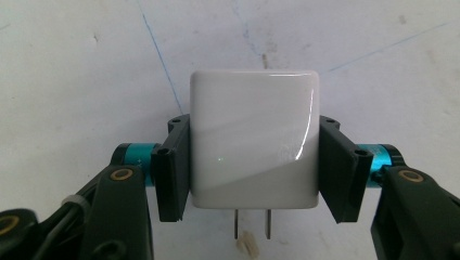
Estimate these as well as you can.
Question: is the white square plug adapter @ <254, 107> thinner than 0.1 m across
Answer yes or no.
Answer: yes

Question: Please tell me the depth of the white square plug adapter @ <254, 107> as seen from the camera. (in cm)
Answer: 8.9 cm

